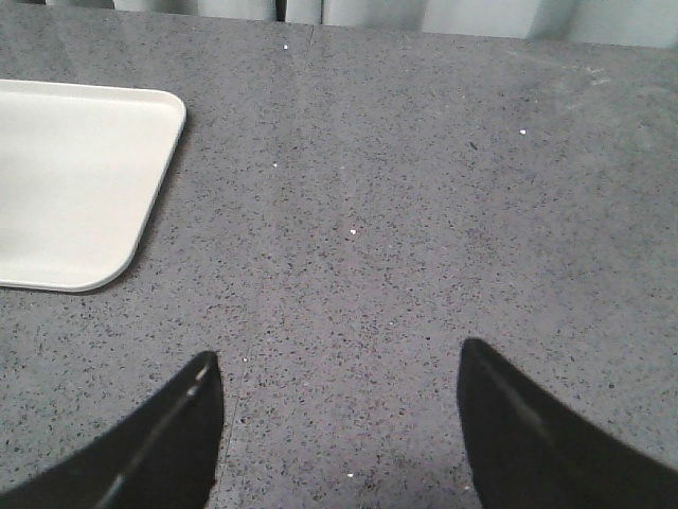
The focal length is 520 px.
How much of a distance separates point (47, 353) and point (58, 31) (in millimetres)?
410

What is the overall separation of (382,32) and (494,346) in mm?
397

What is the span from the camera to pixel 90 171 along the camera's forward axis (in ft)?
1.437

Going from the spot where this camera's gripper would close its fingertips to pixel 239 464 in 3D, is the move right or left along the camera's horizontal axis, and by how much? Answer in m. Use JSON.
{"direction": "left", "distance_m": 0.059}

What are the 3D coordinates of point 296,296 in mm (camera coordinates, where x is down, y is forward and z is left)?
(38, 367, 33)

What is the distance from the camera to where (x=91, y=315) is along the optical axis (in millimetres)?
355

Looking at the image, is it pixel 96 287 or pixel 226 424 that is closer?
pixel 226 424

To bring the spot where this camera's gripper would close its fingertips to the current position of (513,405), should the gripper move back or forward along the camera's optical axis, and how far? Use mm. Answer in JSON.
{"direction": "back", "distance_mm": 31}

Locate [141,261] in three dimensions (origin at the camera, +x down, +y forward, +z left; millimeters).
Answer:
(13, 384, 148)

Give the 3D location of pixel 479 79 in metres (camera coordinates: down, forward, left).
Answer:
(-0.169, 0.538, -0.141)

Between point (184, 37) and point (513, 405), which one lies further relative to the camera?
point (184, 37)

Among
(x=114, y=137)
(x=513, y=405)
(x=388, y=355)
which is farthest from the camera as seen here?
(x=114, y=137)

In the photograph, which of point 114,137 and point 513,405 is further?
point 114,137

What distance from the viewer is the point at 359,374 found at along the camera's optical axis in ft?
1.086

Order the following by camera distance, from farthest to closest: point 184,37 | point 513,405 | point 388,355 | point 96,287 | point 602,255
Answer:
point 184,37
point 602,255
point 96,287
point 388,355
point 513,405

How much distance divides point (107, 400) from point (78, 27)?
456 millimetres

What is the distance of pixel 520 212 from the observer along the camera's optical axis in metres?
0.421

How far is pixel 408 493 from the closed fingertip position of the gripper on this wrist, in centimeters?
20.5

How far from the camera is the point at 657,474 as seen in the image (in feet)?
0.214

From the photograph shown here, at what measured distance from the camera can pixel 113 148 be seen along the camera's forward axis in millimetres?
456

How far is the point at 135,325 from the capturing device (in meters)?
0.351

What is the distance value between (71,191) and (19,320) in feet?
0.390

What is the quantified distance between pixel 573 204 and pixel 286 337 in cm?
25.9

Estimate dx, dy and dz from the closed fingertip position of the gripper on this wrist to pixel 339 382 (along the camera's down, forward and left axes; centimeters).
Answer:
(5.6, 21.0, 0.3)

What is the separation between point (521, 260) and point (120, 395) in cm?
29.1

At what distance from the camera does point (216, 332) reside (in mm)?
348

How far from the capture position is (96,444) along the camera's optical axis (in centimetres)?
7.8
